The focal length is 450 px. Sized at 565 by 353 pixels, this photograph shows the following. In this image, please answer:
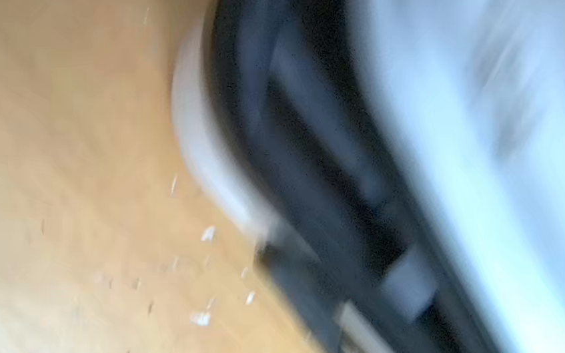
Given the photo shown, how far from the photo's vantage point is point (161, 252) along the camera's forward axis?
25.0cm

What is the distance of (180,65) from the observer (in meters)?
0.247

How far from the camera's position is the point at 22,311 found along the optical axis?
22.0cm

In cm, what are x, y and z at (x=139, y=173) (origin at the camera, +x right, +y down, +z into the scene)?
(-7.8, -0.2, 24.1)

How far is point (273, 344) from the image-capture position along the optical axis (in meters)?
0.288

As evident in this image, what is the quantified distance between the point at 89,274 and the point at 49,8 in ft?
0.418

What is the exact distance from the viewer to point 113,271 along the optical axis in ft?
0.783

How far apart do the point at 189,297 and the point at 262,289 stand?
4.7 centimetres

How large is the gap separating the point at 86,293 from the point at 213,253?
0.234 ft

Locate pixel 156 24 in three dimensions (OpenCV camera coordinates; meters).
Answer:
(-0.068, -0.077, 0.240)

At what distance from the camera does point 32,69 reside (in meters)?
0.214

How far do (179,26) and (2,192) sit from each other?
0.120 meters

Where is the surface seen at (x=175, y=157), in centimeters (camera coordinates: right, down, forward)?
(-6.0, -1.0, 25.0)

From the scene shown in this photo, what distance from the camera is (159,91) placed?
0.243 m

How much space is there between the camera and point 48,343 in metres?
0.226

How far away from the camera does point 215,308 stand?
268 mm

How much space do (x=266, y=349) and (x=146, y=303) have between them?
8.4 cm

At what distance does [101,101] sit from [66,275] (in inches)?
3.41
